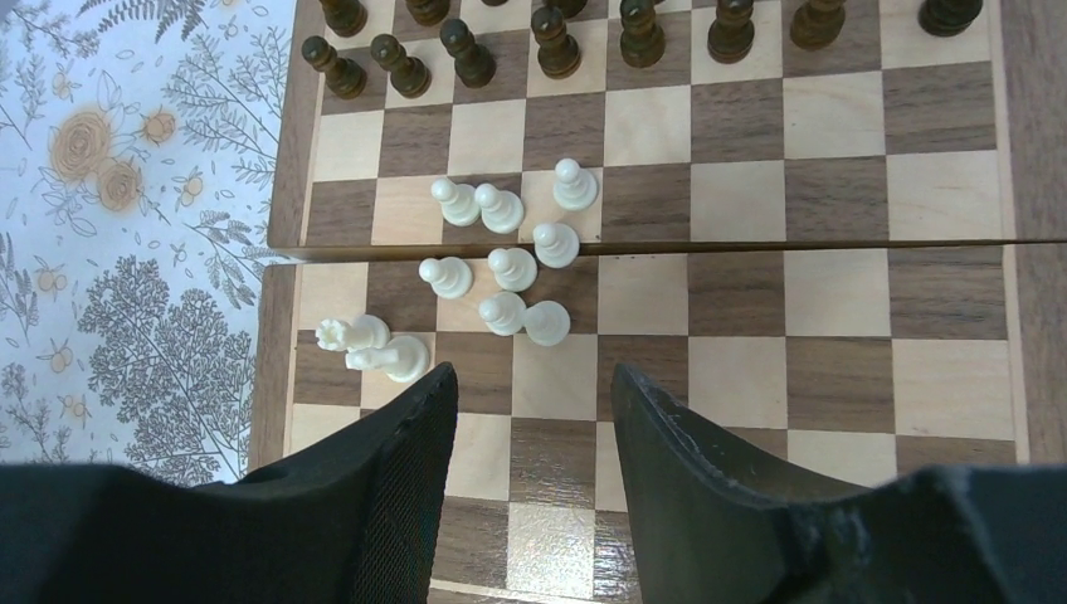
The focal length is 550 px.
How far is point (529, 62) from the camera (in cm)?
21.1
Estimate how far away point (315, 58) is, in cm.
20.7
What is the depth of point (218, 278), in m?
0.268
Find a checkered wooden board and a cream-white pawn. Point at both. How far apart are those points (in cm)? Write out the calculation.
Checkered wooden board: at (798, 145), depth ~ 18.2 cm
Cream-white pawn: at (446, 273), depth ~ 19.0 cm
Gap across the image ~ 12.7 cm
Depth gap = 19.0 - 18.2 = 0.8 cm
Straight-line distance = sqrt(gap across the image**2 + depth gap**2) = sqrt(12.7**2 + 0.8**2) = 12.7 cm
